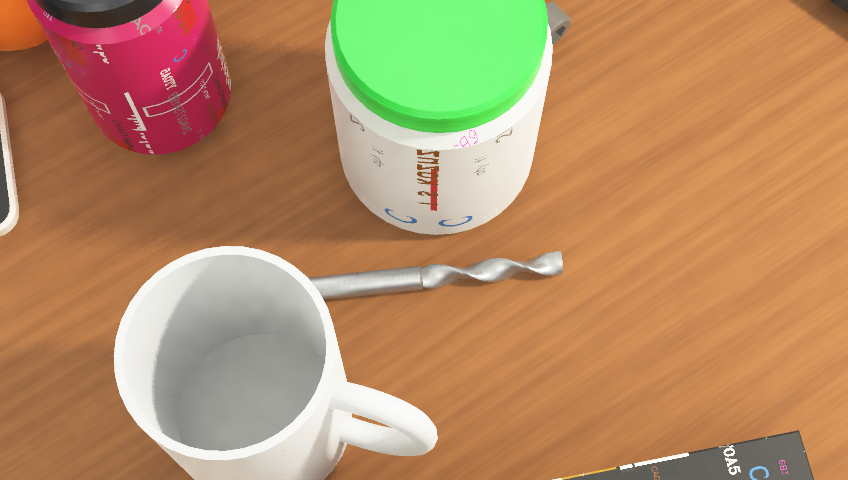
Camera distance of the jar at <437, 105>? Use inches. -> 16.8
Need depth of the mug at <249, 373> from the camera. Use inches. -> 19.8
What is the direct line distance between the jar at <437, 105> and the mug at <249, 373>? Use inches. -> 5.8
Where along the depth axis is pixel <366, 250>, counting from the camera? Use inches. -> 20.7
